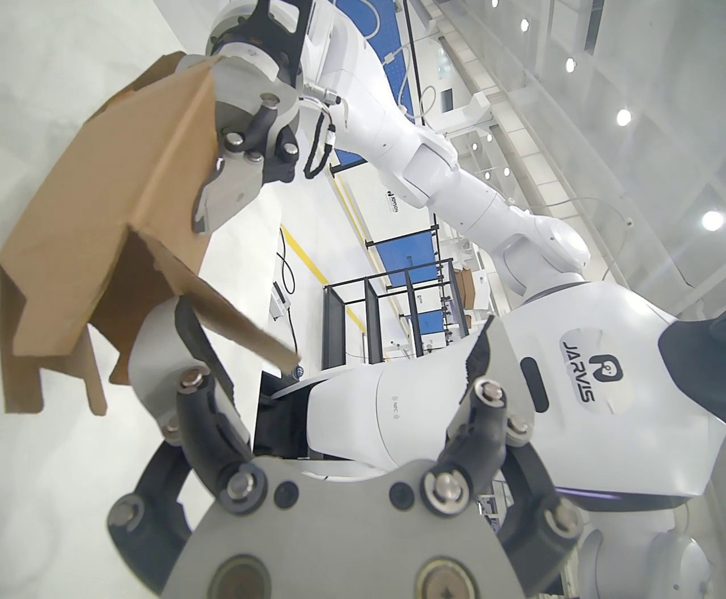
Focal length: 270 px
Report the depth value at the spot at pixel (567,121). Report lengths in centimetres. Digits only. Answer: 379.9
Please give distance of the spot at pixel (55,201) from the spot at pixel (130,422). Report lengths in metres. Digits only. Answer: 0.244
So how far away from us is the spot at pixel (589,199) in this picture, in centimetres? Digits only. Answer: 380.3
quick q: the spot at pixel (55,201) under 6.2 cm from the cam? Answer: no
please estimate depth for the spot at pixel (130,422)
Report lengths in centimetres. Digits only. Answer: 24.5
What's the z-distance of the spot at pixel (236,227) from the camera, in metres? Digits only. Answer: 0.469
